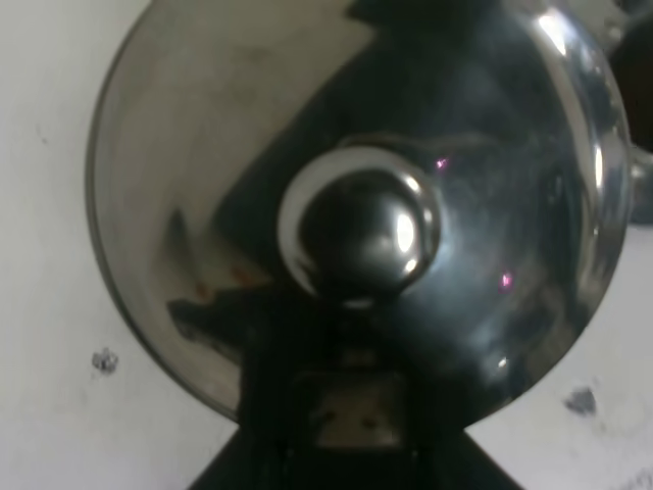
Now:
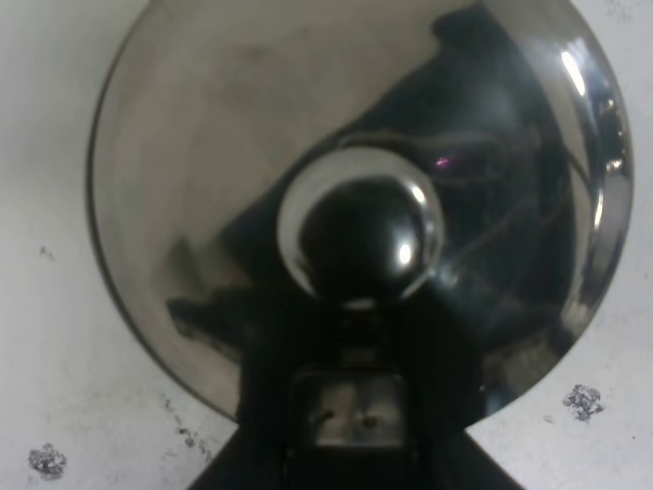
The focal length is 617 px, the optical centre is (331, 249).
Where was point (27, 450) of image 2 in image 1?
[90, 354]
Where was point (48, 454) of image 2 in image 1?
[105, 355]
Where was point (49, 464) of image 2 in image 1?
[106, 363]
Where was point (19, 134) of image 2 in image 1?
[87, 136]
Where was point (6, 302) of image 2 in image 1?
[77, 249]
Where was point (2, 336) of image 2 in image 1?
[74, 272]
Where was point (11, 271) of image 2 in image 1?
[81, 227]
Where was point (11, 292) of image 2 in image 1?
[81, 241]
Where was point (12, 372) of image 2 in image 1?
[81, 297]
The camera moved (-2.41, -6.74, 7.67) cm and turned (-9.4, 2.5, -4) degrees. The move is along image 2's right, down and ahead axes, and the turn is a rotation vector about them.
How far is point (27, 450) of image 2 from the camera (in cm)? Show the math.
Match in image 1: (90, 354)
Lens distortion: small
Corrected for the turn = (90, 354) rotated by (9.4, -2.5, 4) degrees = (58, 235)
Parallax in y = 235 − 450 = -215 px
Pixels from centre = 235 − 249 = -14 px
Depth = (focal length × move down − pixels from centre × move ahead) ÷ parallax = (617 × (-6.74) − (-14) × 7.67) ÷ (-215) = (-4158.58 − (-107.38)) ÷ (-215) = -4051.2 ÷ (-215) = 18.8 cm
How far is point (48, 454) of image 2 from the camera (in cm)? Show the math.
Match in image 1: (105, 355)
Lens distortion: small
Corrected for the turn = (105, 355) rotated by (9.4, -2.5, 4) degrees = (74, 237)
Parallax in y = 237 − 454 = -217 px
Pixels from centre = 237 − 249 = -12 px
Depth = (focal length × move down − pixels from centre × move ahead) ÷ parallax = (617 × (-6.74) − (-12) × 7.67) ÷ (-217) = (-4158.58 − (-92.04)) ÷ (-217) = -4066.54 ÷ (-217) = 18.7 cm
